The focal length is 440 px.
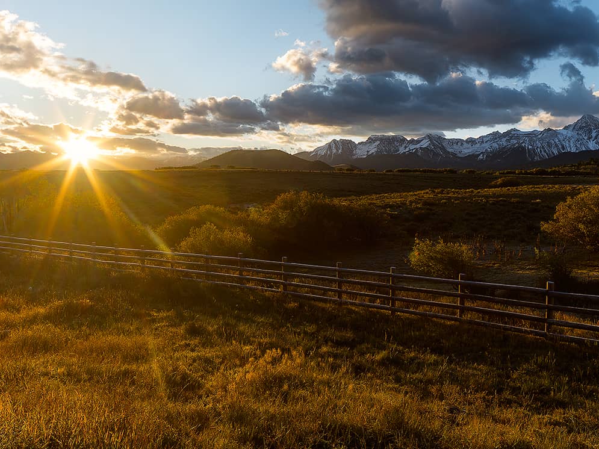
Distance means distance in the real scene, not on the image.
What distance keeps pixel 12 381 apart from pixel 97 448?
11.2 ft

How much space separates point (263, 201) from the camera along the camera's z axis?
65.4 metres

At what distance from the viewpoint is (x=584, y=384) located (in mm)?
7068

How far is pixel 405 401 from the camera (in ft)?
19.8

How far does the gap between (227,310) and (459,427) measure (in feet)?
26.4

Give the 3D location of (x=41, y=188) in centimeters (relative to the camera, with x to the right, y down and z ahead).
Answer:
(-2696, -373, 4702)

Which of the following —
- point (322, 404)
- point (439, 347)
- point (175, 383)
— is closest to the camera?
point (322, 404)

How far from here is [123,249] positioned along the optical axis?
1861 centimetres

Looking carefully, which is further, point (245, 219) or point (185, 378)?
point (245, 219)

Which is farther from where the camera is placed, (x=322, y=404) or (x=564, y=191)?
(x=564, y=191)

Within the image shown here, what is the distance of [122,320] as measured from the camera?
11.4m

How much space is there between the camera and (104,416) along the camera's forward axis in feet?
16.4

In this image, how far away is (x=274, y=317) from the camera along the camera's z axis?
11530mm

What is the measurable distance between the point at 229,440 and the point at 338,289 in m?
7.80

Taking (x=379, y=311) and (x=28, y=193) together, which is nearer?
(x=379, y=311)

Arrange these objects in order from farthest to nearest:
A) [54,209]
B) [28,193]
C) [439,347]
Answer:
[28,193]
[54,209]
[439,347]

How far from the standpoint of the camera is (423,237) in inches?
1233

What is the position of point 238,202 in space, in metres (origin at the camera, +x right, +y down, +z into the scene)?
(-9.02, -3.26, 65.95)

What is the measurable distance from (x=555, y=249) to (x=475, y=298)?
16.1m

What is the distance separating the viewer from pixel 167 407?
18.4 ft

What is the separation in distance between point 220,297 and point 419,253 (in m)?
9.76

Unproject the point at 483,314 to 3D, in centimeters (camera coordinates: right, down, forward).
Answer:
(450, 221, 1053)

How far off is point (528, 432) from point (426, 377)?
7.30ft
